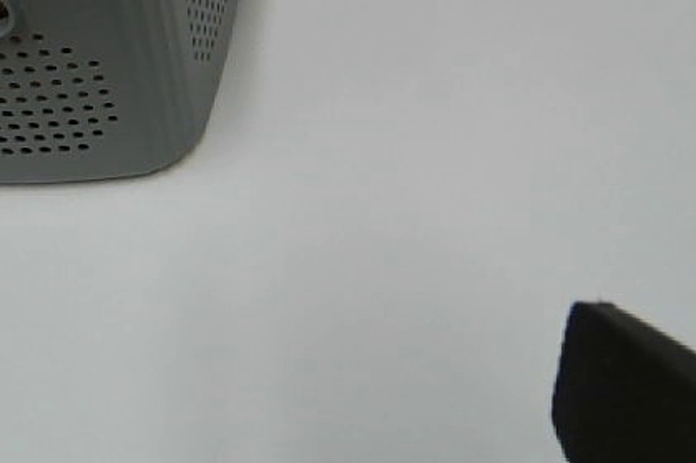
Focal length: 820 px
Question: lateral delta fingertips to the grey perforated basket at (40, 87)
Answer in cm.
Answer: left 9.0 cm

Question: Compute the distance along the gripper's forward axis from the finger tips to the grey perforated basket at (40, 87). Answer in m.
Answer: 0.281 m

